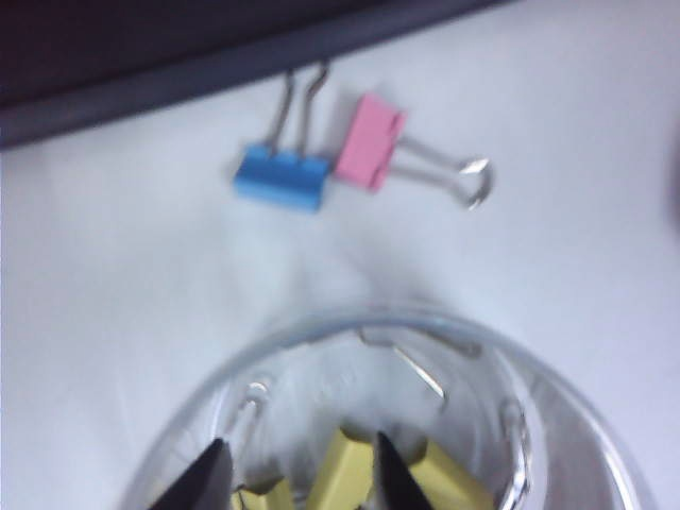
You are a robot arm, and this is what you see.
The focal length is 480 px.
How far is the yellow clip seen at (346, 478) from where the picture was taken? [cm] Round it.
roughly 14 cm
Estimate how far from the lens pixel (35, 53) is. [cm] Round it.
roughly 13 cm
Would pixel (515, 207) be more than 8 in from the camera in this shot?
nope
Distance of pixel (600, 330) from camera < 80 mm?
nope
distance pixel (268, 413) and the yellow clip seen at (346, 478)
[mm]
roughly 30 mm
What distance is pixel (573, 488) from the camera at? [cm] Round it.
roughly 14 cm
